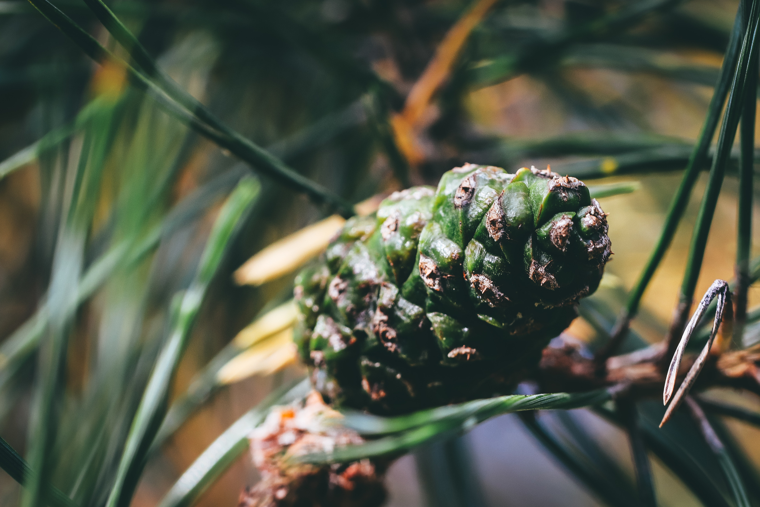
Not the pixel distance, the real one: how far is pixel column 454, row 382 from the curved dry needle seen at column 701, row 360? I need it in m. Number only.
0.027
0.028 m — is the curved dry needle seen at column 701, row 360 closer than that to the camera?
no
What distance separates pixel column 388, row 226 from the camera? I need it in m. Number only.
0.066
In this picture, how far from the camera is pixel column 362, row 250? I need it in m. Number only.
0.069
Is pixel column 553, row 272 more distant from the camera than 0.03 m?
yes
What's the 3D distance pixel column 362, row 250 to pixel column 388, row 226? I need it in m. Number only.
0.006
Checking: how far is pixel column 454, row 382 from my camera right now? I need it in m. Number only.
0.065
